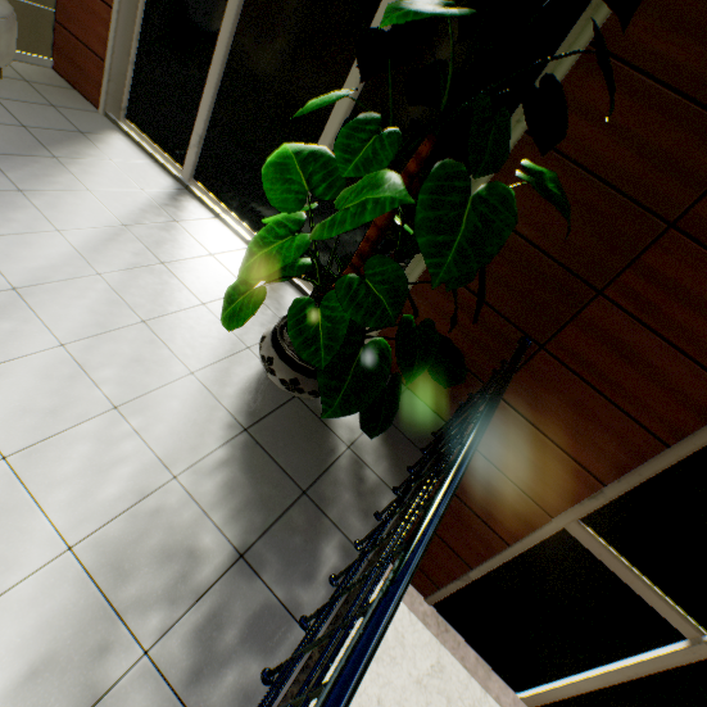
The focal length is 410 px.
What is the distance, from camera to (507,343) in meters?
3.03

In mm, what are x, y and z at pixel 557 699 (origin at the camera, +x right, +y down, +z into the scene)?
(1867, 3182, 4037)

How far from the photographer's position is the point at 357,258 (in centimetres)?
230

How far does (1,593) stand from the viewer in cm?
146

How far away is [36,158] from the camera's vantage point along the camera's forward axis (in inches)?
127

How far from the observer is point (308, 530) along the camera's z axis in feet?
7.28

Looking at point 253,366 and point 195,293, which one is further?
point 195,293

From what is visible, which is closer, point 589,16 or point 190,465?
point 190,465

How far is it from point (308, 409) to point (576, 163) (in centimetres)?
227

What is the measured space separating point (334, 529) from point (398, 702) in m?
2.31

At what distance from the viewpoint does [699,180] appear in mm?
2230

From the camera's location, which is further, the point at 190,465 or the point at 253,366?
the point at 253,366

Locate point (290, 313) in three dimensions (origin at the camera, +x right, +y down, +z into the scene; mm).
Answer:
(-310, -197, 1973)

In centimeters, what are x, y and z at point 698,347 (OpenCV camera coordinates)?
(201, -5, 249)

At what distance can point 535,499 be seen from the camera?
131 inches

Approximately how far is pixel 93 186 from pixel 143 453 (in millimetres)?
2606

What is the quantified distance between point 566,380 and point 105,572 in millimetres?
2852

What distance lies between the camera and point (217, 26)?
138 inches

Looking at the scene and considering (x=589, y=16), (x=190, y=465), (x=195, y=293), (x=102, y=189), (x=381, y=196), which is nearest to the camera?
(x=381, y=196)

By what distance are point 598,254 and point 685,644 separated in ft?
9.91

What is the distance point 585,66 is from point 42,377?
11.1 feet

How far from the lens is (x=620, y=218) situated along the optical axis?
245 cm

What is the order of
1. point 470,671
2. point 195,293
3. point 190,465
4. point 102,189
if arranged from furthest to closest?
point 470,671, point 102,189, point 195,293, point 190,465
